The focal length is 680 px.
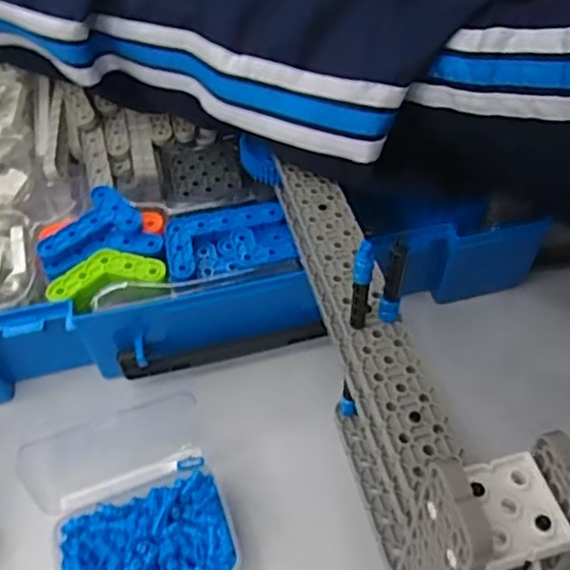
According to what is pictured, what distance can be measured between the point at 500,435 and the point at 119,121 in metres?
0.28

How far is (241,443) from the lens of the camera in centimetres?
35.1

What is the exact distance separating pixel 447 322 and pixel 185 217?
162mm

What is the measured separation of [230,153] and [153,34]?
83 mm

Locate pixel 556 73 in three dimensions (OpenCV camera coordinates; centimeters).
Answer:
(10.1, -8.0, 24.0)

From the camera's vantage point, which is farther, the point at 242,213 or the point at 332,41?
the point at 242,213

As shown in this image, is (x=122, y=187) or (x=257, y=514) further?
(x=122, y=187)

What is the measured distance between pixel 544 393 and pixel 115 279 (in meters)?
0.23

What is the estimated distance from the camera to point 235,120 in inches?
12.69

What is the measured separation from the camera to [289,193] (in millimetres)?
323

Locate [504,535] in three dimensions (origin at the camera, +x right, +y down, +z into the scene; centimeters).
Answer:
(5.7, 6.3, 18.0)

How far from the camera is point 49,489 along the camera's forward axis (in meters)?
0.32

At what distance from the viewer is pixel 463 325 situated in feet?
1.29

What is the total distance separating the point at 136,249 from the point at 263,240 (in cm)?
6.4

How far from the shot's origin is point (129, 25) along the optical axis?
0.34m

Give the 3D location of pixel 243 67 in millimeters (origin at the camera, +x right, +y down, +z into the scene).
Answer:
(-19, -104, 311)

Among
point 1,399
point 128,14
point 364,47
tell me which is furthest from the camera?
point 1,399

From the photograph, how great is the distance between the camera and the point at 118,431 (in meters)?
0.35

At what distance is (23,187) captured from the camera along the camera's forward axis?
0.39 m

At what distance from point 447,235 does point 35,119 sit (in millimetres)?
256

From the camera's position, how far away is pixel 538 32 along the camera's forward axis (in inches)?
9.59

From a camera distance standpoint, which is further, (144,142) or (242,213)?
(144,142)

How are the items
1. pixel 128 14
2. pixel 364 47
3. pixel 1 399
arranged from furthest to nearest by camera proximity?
pixel 1 399 → pixel 128 14 → pixel 364 47
